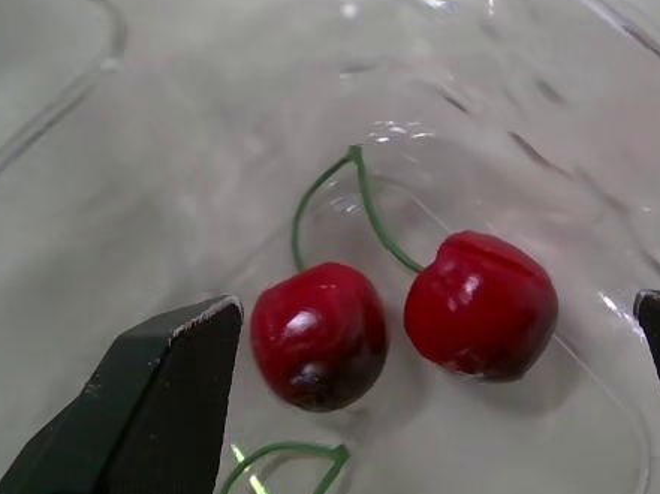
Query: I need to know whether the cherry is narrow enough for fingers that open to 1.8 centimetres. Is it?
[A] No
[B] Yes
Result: A
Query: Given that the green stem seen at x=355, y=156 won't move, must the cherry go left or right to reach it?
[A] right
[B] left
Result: B
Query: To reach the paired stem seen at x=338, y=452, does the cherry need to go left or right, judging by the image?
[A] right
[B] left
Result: B
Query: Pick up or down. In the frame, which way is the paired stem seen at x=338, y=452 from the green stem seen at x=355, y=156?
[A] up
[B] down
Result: B
